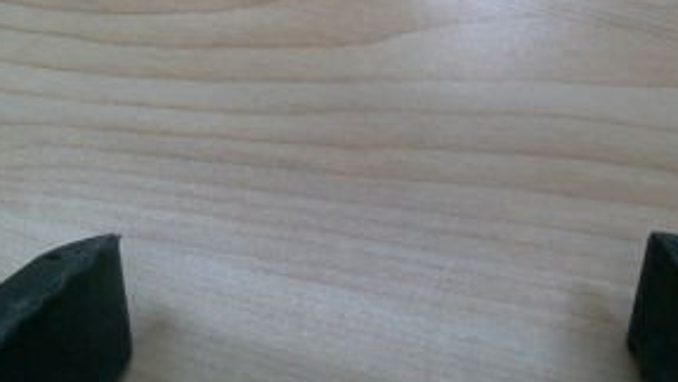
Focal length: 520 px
### So which is further, the surface at x=10, y=135 or the surface at x=341, y=345?
the surface at x=10, y=135

### ok so the surface at x=492, y=147 and the surface at x=220, y=354, which one is further away from the camera in this shot
the surface at x=492, y=147

### Do you think the surface at x=62, y=50 or the surface at x=613, y=269 is closer to the camera?
the surface at x=613, y=269

### The surface at x=348, y=345 closer than 4.5 cm to the lens?
no

### The surface at x=220, y=354 is how far from the surface at x=10, y=135, in centimeters?
7.4 cm

